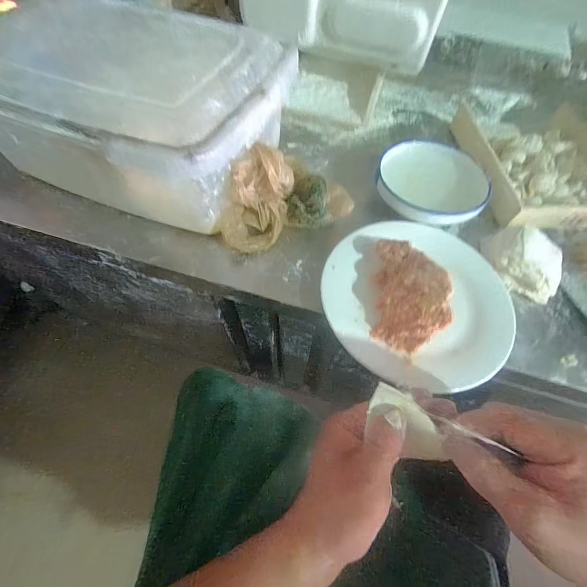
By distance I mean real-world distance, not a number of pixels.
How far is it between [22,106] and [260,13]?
0.378m

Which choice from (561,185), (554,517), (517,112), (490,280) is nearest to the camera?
(554,517)

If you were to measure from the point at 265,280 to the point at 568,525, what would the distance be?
0.326m

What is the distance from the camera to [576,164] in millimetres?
469

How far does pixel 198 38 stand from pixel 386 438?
491mm

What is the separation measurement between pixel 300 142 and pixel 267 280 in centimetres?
29.4

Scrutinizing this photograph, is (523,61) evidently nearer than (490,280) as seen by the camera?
No

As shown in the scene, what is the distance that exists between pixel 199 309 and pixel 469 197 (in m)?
0.486

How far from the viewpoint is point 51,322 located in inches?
24.03

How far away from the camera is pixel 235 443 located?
0.526 m

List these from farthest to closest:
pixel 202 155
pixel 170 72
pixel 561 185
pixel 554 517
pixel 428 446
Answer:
pixel 561 185
pixel 170 72
pixel 202 155
pixel 428 446
pixel 554 517

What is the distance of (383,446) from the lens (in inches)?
8.86

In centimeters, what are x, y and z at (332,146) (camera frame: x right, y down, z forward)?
(6.9, -25.8, 52.7)

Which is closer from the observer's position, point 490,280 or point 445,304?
point 445,304

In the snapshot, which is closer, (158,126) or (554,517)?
(554,517)

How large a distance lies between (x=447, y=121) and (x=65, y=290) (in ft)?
2.702

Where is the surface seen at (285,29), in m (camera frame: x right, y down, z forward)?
(-0.013, -0.421, 0.477)

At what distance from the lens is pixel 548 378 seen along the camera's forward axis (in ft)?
1.119

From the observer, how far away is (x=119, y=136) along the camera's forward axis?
0.291m

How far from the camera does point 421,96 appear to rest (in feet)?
1.994

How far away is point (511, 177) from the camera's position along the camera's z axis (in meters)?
0.458

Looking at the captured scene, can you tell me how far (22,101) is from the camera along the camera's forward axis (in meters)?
0.308

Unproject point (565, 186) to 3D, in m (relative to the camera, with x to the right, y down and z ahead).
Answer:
(0.410, -0.161, 0.450)
